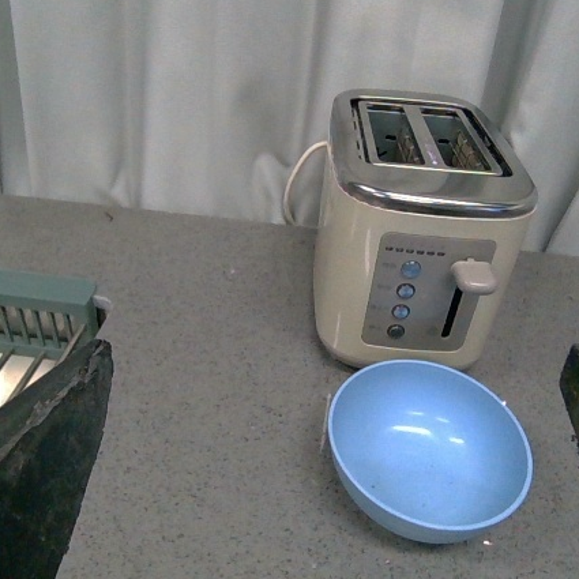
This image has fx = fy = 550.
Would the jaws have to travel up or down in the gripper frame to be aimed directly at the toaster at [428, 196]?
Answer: down
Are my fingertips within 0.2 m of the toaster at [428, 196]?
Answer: no
